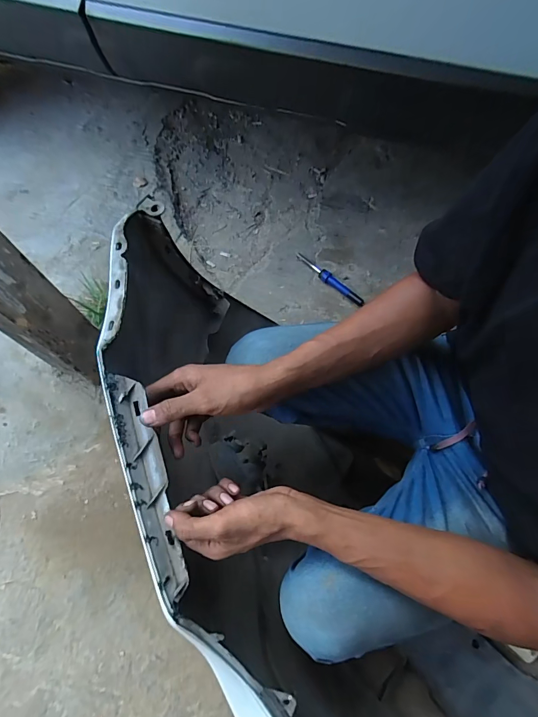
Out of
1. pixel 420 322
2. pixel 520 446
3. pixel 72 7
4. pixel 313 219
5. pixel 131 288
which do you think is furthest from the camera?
pixel 313 219

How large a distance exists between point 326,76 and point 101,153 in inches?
30.55

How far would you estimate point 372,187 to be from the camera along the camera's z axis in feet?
3.47

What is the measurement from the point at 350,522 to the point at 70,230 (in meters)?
1.00

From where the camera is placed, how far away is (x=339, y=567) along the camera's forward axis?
371 mm

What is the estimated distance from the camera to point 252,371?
14.97 inches

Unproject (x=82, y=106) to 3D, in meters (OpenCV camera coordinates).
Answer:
(-0.596, -0.799, 1.211)

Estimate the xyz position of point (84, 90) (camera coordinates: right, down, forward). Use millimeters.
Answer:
(-597, -865, 1232)

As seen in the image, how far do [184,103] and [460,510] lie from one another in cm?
128.5

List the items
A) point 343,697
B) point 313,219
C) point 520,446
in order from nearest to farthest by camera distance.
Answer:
point 520,446, point 343,697, point 313,219

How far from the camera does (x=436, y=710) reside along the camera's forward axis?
0.61 meters

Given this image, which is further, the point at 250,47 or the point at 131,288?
the point at 250,47

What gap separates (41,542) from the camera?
2.450ft

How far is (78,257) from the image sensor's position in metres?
0.95

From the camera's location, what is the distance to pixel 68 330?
705 millimetres

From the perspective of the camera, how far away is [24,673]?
653mm

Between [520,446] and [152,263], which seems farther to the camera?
[152,263]

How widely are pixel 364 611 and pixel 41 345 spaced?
2.154 feet

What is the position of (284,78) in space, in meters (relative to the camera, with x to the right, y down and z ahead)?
(0.026, -0.474, 0.646)

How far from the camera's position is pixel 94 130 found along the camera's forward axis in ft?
3.83

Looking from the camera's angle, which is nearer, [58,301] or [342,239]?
[58,301]

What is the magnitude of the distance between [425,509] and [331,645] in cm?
20.0

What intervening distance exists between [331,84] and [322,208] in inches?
16.72
